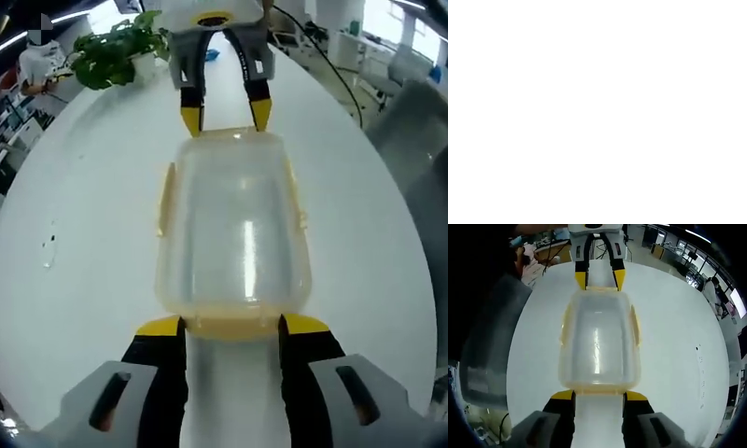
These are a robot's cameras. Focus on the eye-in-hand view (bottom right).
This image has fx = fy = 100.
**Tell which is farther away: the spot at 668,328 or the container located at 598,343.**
the spot at 668,328

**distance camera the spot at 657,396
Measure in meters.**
approx. 0.165 meters

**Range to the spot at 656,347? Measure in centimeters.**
approx. 20.8 centimeters

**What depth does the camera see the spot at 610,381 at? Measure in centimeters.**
approx. 14.9 centimeters

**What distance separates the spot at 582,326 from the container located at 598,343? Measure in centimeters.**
approx. 4.5 centimeters

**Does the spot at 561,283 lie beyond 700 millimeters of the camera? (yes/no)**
no

